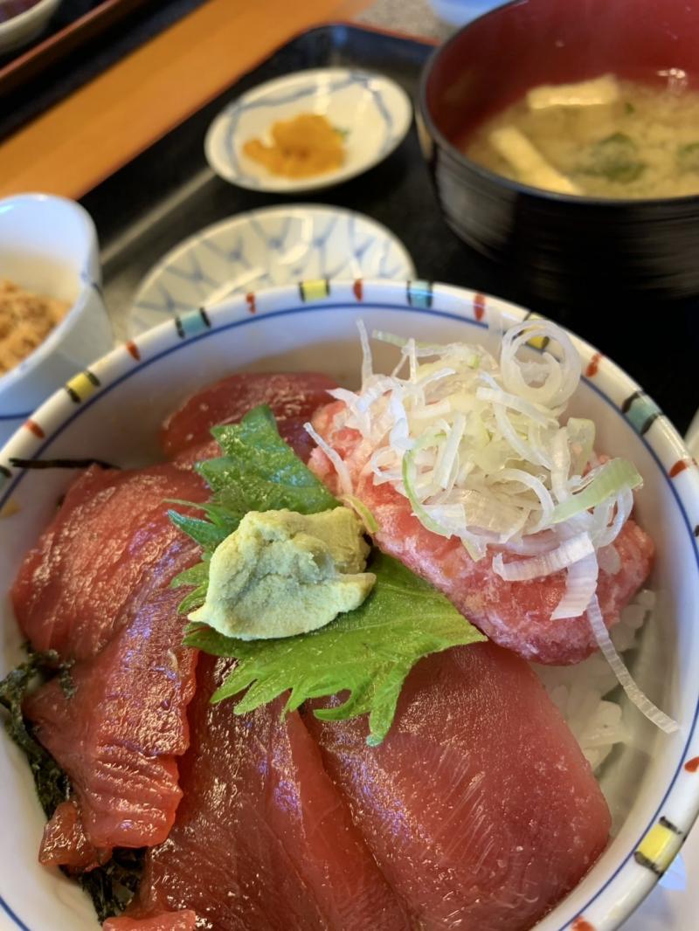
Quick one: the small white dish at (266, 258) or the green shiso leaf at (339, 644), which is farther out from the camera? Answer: I think the small white dish.
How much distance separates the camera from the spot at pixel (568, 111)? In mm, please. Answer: Roughly 359 millimetres from the viewpoint.
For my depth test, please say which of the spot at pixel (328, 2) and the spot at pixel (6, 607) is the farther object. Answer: The spot at pixel (328, 2) is more distant.
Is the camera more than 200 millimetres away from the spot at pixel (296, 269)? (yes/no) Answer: yes
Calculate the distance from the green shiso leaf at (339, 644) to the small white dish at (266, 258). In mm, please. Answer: I'd say 198 millimetres.
